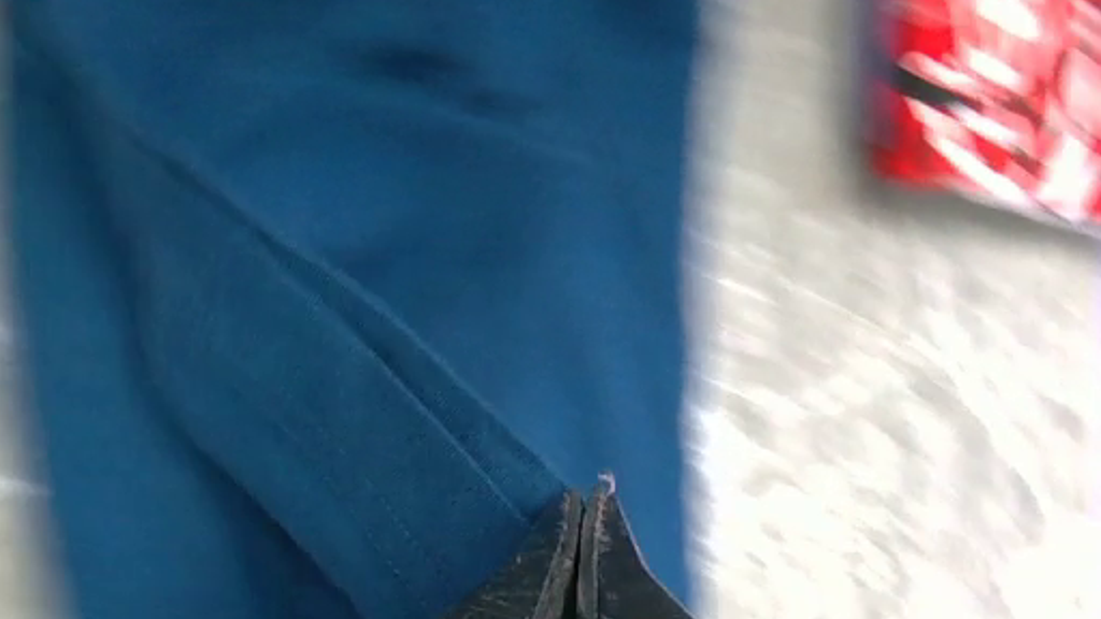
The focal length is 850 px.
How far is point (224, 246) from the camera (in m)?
0.180
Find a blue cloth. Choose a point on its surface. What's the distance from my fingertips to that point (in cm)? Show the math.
Where the fingertips would meet: at (585, 515), depth ≈ 14.9 cm
Blue cloth: at (347, 151), depth ≈ 21.3 cm
Ahead = object depth - fingertip depth = 21.3 - 14.9 = 6.4 cm
Right of the fingertips ≈ -6.3 cm
Down from the fingertips ≈ -8.4 cm
Distance = √(ahead² + right² + down²) = √(6.4² + (-6.3)² + (-8.4)²) = 12.3 cm
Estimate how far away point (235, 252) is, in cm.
18.0
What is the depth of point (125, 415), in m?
0.187
